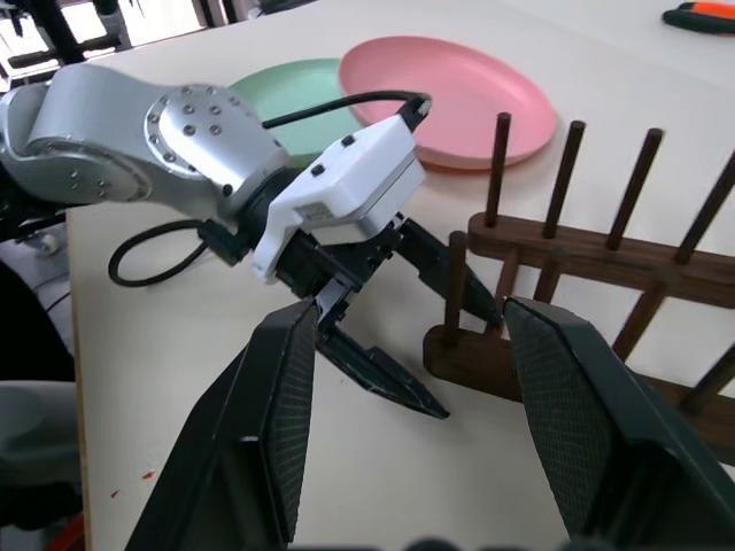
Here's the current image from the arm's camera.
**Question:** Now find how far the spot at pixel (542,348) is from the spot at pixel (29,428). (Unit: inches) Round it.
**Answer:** approximately 19 inches

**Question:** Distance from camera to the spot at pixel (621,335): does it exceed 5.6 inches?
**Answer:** yes

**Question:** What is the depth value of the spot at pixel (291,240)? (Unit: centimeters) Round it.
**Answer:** approximately 21 centimeters

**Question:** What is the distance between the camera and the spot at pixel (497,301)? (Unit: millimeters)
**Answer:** approximately 255 millimeters

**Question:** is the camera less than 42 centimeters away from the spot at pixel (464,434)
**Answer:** yes

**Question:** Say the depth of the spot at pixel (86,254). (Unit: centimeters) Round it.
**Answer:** approximately 33 centimeters

